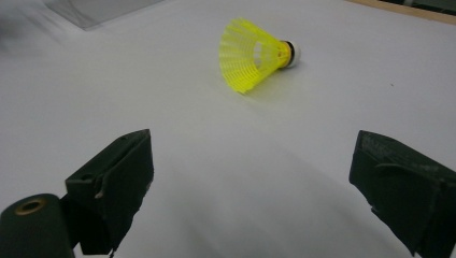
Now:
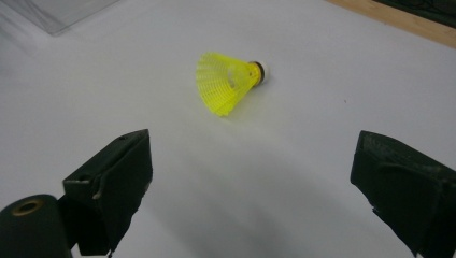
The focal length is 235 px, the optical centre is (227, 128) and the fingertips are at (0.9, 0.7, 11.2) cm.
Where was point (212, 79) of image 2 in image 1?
[236, 58]
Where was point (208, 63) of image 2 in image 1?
[232, 39]
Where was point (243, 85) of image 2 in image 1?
[270, 66]
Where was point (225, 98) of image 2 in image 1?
[249, 77]
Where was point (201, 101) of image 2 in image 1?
[223, 82]
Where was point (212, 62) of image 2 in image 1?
[237, 38]
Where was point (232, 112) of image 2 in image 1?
[256, 92]
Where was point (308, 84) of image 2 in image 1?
[343, 69]
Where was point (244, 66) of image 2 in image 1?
[273, 43]
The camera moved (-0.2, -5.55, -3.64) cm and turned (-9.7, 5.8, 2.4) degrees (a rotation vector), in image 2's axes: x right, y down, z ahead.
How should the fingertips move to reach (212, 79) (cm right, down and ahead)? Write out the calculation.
Same point in image 1: (236, 58)
Lens distortion: small
Without the rotation = (236, 58) rotated by (9.7, -5.8, -2.4) degrees = (208, 12)
Shift in y = 12 - 79 = -67 px
Pixels from centre = 12 - 128 = -116 px
Depth = (focal length * move down - pixels from centre * move ahead) / shift = (235 * (-5.55) - (-116) * (-3.64)) / (-67) = (-1304.25 - 422.24) / (-67) = -1726.49 / (-67) = 25.8 cm
Right of the camera ≈ -1.7 cm
Down from the camera ≈ -5.5 cm
Offset = (right, down, depth) - fingertips = (-1.7, -5.5, 25.8) - (0.9, 0.7, 11.2) = (-2.6, -6.2, 14.6) cm
Between the fingers? no
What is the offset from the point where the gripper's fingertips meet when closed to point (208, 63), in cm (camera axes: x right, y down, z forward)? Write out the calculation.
Same point in image 1: (232, 39)
Lens distortion: small
Without the rotation = (232, 39) rotated by (9.7, -5.8, -2.4) degrees = (203, -10)
Shift in y = -10 - 63 = -73 px
Pixels from centre = -10 - 128 = -138 px
Depth = (focal length * move down - pixels from centre * move ahead) / shift = (235 * (-5.55) - (-138) * (-3.64)) / (-73) = (-1304.25 - 502.32) / (-73) = -1806.57 / (-73) = 24.7 cm
Right of the camera = (x - centre x) * depth / focal length = (208 - 227) * 24.7 / 235 = -2.0 cm
Down from the camera = (y - centre y) * depth / focal length = (63 - 128) * 24.7 / 235 = -6.8 cm
Offset = (right, down, depth) - fingertips = (-2.0, -6.8, 24.7) - (0.9, 0.7, 11.2) = (-2.9, -7.5, 13.5) cm
Between the fingers? no
